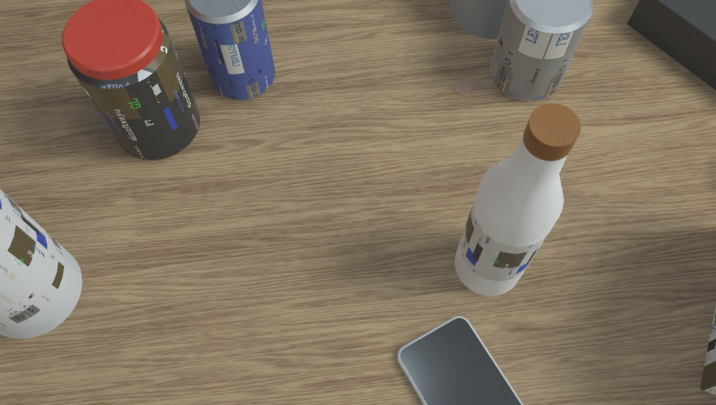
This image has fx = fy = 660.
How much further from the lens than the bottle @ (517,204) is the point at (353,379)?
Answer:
Approximately 0.111 metres.
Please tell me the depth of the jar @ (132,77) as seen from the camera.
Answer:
Approximately 0.532 metres.
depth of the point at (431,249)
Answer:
Approximately 0.601 metres.
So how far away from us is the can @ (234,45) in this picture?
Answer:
Approximately 0.594 metres.
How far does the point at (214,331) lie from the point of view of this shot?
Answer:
Approximately 0.569 metres.
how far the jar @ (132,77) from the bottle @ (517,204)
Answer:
Approximately 0.319 metres.
